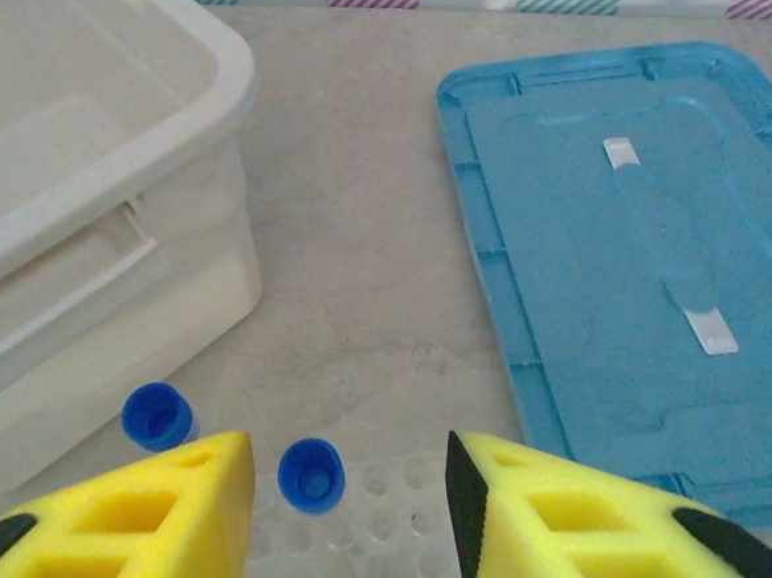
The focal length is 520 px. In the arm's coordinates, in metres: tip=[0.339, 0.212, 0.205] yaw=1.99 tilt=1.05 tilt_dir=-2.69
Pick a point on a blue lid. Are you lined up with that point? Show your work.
Blue lid: at (615, 275)
Going straight down, the gripper lands at: (356, 490)
Gap right in the image: about 0.155 m
Gap up in the image: about 0.148 m
Image right, in the arm's axes = (cos(yaw), sin(yaw)) = (cos(1.99), sin(1.99)) = (-0.407, 0.913)
Image up, in the arm's axes = (-sin(yaw), cos(yaw)) = (-0.913, -0.407)
Move = gap right * image right + gap up * image up = 0.155 * (-0.407, 0.913) + 0.148 * (-0.913, -0.407) = (-0.198, 0.081) m
Goal = tip + move = (0.339, 0.212) + (-0.198, 0.081) = (0.141, 0.293) m
Length of the move = sqrt((-0.198)^2 + 0.081^2) = 0.214 m
Lined up (within 0.02 m)? 0.214 >= 0.02, so no
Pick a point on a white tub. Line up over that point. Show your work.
White tub: at (84, 247)
Going straight down, the gripper lands at: (356, 490)
Gap right in the image: about -0.088 m
Gap up in the image: about 0.075 m
Image right, in the arm's axes = (cos(yaw), sin(yaw)) = (cos(1.99), sin(1.99)) = (-0.407, 0.913)
Image up, in the arm's axes = (-sin(yaw), cos(yaw)) = (-0.913, -0.407)
Move = gap right * image right + gap up * image up = -0.088 * (-0.407, 0.913) + 0.075 * (-0.913, -0.407) = (-0.033, -0.111) m
Goal = tip + move = (0.339, 0.212) + (-0.033, -0.111) = (0.306, 0.101) m
Length of the move = sqrt((-0.033)^2 + (-0.111)^2) = 0.116 m
Lined up before moving (within 0.02 m)? 0.116 >= 0.02, so no
